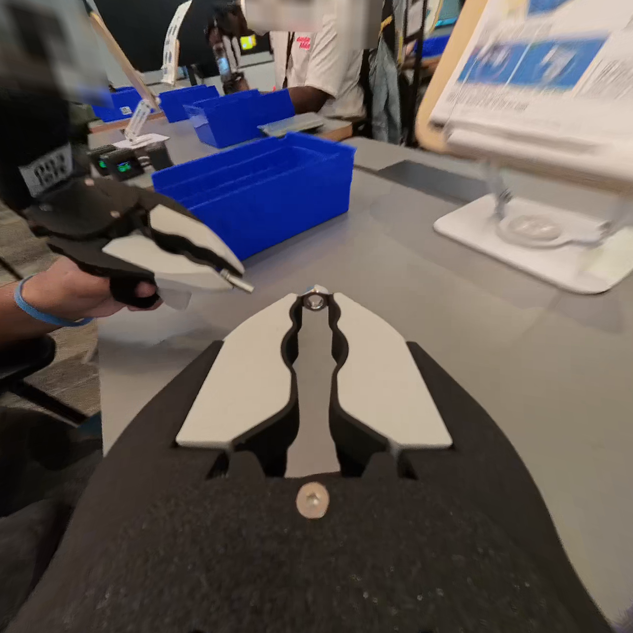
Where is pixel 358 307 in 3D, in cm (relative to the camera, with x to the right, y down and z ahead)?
(1.8, -0.4, 11.3)

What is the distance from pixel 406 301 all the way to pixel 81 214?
31.6 centimetres

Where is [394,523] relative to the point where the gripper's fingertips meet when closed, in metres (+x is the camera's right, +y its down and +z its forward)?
(0.014, 0.046, -0.097)

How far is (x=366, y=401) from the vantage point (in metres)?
0.073

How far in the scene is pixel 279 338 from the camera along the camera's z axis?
0.096 m

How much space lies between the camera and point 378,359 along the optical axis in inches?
3.43

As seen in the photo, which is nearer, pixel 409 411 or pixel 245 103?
pixel 409 411

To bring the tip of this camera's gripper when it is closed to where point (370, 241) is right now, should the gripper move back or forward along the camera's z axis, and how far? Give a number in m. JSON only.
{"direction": "forward", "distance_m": 0.277}

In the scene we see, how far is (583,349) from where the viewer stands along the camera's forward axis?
0.251 meters

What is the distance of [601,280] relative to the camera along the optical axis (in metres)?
0.301

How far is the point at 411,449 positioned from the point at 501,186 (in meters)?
0.471

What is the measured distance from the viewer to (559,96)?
0.801ft

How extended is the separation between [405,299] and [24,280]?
40.4 centimetres

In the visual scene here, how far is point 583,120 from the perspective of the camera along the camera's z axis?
9.15 inches

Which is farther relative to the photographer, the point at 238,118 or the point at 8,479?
the point at 238,118

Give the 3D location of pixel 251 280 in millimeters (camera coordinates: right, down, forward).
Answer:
(-94, -53, 387)

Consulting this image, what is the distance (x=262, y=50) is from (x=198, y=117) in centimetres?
358.7

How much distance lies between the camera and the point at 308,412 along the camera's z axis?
9.48 inches

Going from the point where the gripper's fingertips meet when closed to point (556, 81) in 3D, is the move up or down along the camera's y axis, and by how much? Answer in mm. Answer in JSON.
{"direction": "up", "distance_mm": 207}

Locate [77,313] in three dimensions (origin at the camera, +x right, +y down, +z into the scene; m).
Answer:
(-0.242, -0.003, 0.269)

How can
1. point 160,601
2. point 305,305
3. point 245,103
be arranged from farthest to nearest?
point 245,103
point 305,305
point 160,601

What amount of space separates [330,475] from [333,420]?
162mm

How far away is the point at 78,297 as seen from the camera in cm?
23.8

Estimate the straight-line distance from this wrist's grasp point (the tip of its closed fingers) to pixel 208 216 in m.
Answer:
0.275

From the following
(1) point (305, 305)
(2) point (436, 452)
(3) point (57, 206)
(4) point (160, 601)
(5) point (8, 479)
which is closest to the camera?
(4) point (160, 601)
